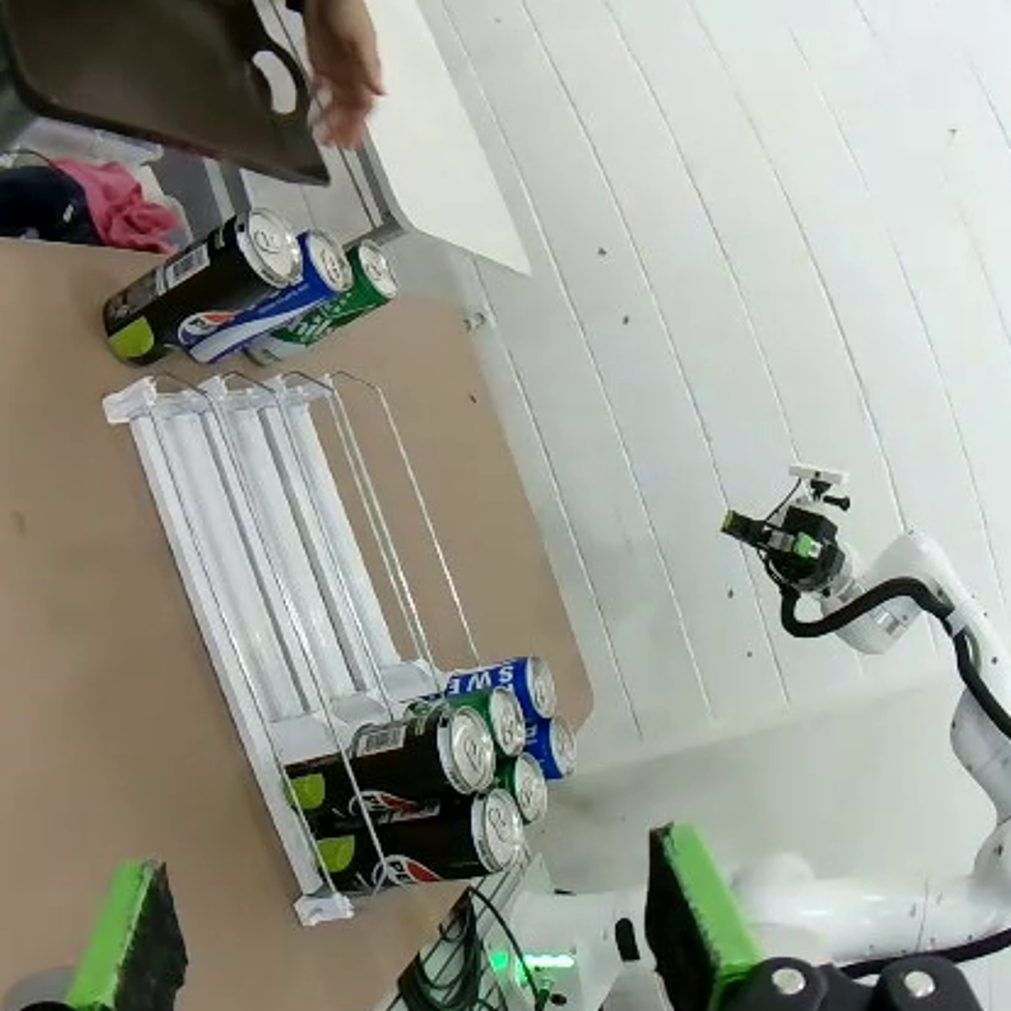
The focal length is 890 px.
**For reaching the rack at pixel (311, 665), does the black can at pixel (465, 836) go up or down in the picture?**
Up.

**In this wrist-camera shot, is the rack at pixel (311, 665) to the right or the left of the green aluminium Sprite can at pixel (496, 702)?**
Left.

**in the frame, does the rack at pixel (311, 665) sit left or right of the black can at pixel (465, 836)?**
Left.

